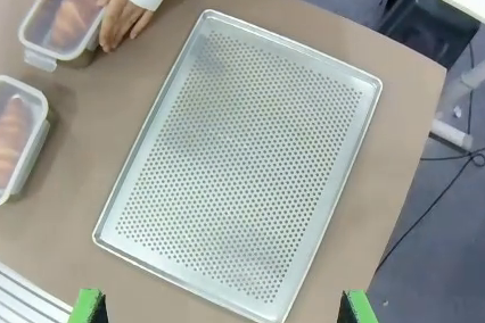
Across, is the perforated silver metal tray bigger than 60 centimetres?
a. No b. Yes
a
